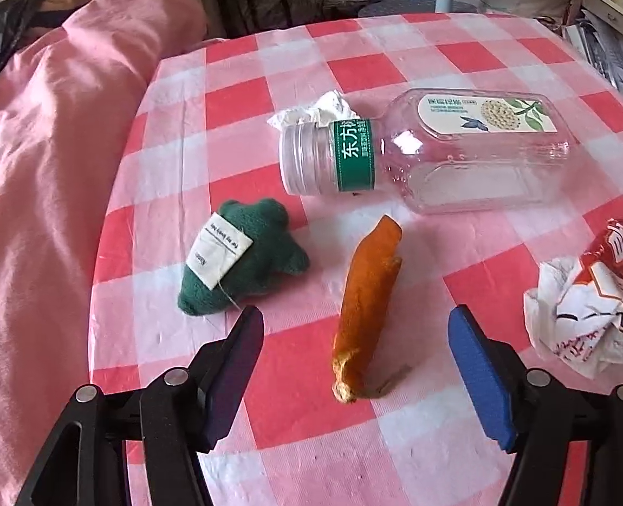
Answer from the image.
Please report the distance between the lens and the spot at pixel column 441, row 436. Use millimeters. approx. 126 millimeters
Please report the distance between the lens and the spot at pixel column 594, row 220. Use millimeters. approx. 161 millimeters
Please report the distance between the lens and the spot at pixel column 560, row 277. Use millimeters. approx. 134 millimeters
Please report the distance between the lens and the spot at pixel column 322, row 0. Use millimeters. approx. 1035 millimeters
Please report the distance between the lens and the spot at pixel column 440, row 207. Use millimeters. approx. 173 millimeters
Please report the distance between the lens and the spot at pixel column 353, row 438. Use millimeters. approx. 132 millimeters
